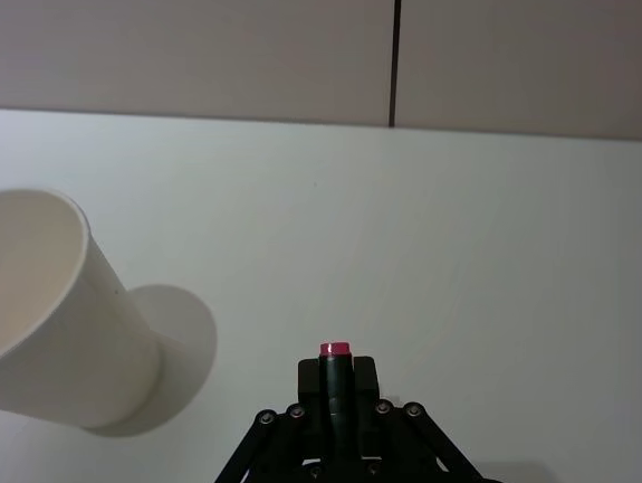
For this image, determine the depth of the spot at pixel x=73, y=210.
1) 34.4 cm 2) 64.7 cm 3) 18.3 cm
3
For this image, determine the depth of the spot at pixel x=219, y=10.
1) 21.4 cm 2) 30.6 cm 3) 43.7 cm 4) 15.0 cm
2
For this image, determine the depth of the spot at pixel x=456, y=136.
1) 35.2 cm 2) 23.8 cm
1
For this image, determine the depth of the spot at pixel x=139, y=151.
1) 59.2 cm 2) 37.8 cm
2
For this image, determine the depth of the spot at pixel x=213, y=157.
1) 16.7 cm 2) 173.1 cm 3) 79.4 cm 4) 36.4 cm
4
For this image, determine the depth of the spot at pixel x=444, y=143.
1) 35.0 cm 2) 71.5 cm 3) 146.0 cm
1
